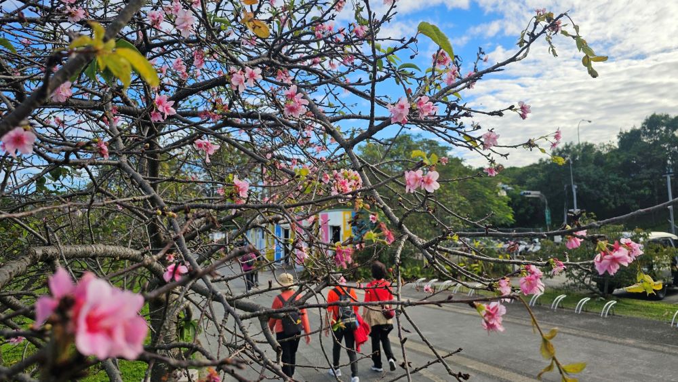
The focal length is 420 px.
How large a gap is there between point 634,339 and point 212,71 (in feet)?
25.0

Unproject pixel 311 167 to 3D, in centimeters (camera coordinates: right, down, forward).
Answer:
(-23, -19, 345)

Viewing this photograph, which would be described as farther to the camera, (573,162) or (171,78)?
(573,162)

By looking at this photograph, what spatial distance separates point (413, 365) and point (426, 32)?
5456 millimetres

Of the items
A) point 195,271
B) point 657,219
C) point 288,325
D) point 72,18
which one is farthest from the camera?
point 657,219

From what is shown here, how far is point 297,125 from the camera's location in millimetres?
3246

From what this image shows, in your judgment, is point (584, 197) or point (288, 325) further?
point (584, 197)

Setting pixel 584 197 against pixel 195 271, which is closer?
pixel 195 271

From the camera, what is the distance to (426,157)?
1.84 m

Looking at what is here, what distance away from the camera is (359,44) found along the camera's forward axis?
3389 millimetres

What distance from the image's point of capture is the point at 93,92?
243 cm

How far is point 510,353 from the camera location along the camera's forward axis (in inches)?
249

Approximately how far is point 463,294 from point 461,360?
564cm

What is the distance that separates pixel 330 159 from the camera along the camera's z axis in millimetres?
3000

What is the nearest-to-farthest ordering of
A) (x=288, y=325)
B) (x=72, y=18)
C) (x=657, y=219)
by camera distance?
(x=72, y=18), (x=288, y=325), (x=657, y=219)

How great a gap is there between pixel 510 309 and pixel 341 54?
837 cm

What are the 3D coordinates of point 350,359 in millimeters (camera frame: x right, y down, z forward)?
(152, 2169, 5359)

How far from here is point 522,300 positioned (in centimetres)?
127

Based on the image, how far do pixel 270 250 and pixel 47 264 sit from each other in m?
1.33

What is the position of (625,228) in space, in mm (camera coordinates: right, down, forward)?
(8456, 1121, 12312)

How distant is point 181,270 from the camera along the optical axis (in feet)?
5.40

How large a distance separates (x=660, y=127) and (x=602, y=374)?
1865 inches

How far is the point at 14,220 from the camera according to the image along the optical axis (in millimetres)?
2143
